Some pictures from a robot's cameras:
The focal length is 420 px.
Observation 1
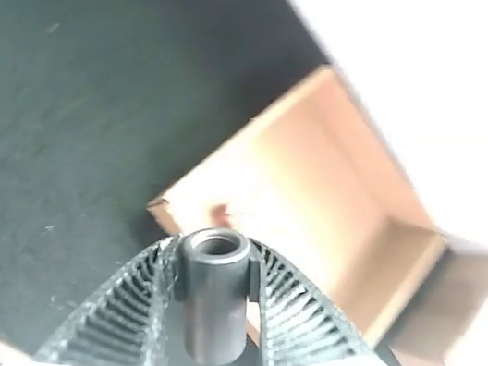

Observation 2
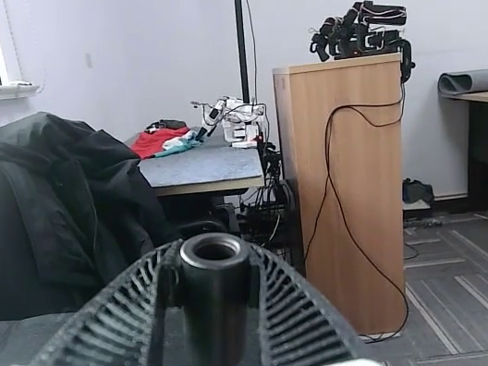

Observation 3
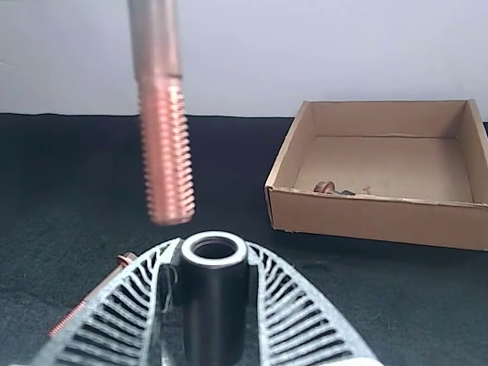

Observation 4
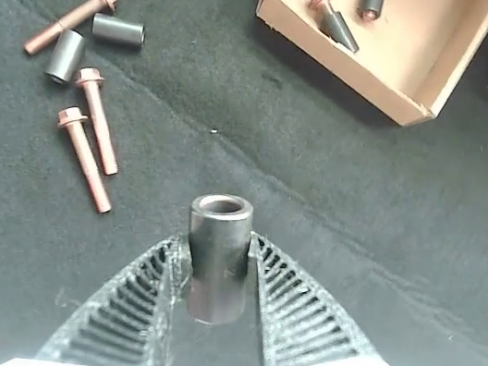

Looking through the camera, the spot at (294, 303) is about 102 mm away.
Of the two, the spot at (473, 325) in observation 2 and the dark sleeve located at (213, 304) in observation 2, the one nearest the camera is the dark sleeve located at (213, 304) in observation 2.
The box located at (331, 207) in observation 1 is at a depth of 335 mm.
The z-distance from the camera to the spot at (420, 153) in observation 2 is 1964 mm.
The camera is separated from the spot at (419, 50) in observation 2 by 1806 mm.
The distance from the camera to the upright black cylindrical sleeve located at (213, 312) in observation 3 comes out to 120 mm.
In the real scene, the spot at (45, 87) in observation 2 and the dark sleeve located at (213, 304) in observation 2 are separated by 1296 mm, point to point.
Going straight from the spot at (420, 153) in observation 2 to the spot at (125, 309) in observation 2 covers 2051 mm.
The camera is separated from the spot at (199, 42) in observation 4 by 332 mm.
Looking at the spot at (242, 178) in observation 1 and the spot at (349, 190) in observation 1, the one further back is the spot at (349, 190) in observation 1.
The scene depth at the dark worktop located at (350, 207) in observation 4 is 343 mm.
